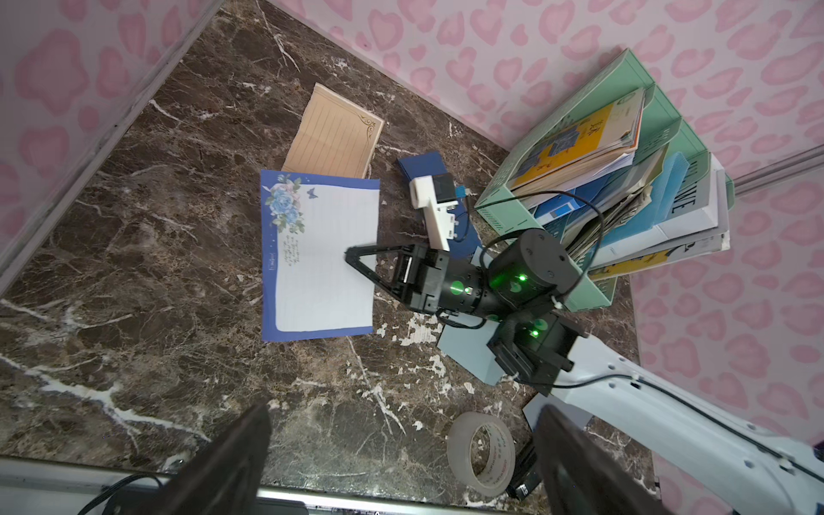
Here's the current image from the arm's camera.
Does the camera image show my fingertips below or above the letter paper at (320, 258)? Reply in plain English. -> The fingertips appear below the letter paper at (320, 258) in the camera image.
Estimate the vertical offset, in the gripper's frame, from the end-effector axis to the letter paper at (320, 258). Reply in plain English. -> You'd move 5.7 cm down.
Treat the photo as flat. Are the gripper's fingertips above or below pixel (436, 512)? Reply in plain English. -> In the photo, the gripper's fingertips are above pixel (436, 512).
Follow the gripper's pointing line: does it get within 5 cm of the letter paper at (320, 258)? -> nope
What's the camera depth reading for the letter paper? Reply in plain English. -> It's about 31.8 cm away.
